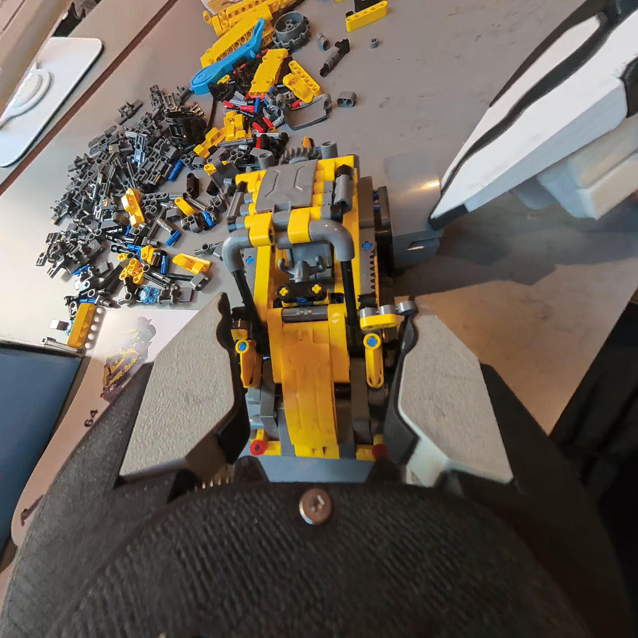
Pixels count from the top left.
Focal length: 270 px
<question>What's the z-distance of the grey table at (449, 86) from the camera (inches)?</question>
<answer>About 8.5 inches</answer>
<question>Which one is deeper in the image, the spot at (336, 541) or the grey panel at (410, 203)?</question>
<answer>The grey panel at (410, 203)</answer>
<question>What's the depth to the instruction booklet at (131, 345) (inches)?</question>
<answer>About 8.6 inches</answer>
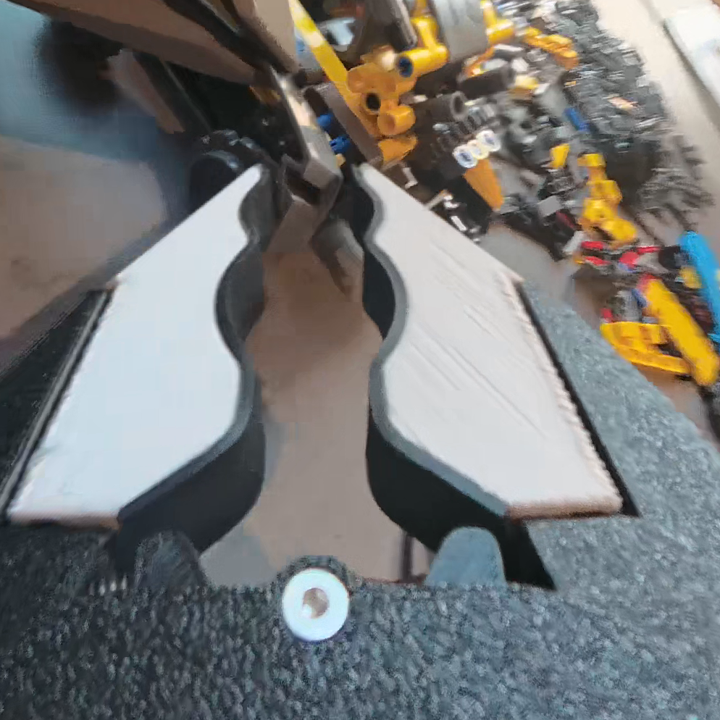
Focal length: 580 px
<question>What's the z-distance of the spot at (144, 327) from the camera (inches)?</question>
<answer>About 3.4 inches</answer>
<question>Which one is deeper in the image, the loose bricks at (678, 288) or the spot at (228, 526)?</question>
<answer>The loose bricks at (678, 288)</answer>
<question>What's the depth to the spot at (101, 448) (inches)?</question>
<answer>About 2.8 inches</answer>
